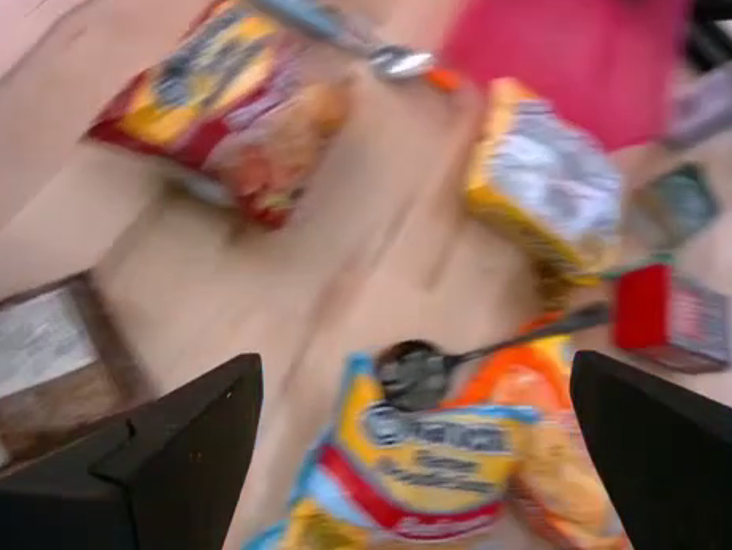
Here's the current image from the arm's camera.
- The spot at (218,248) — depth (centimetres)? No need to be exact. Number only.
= 30
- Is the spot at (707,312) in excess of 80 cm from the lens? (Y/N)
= N.
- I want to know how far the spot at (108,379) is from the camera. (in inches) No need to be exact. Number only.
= 10
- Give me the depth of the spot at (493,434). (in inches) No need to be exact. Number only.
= 10
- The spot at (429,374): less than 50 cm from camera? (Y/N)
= Y.
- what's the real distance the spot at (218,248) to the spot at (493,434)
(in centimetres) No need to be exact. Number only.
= 18
